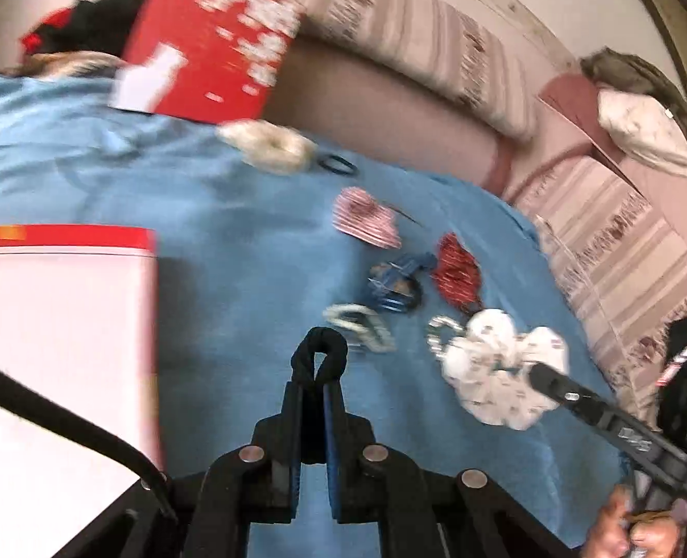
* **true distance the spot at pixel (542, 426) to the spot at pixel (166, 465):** 39.2cm
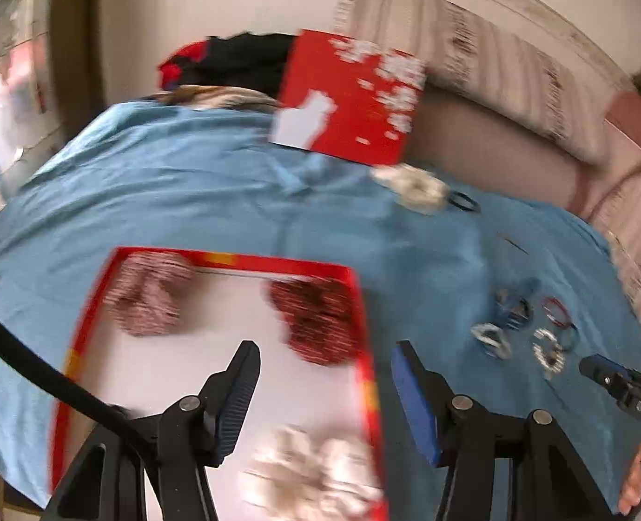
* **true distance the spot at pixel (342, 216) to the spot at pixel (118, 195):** 33.5cm
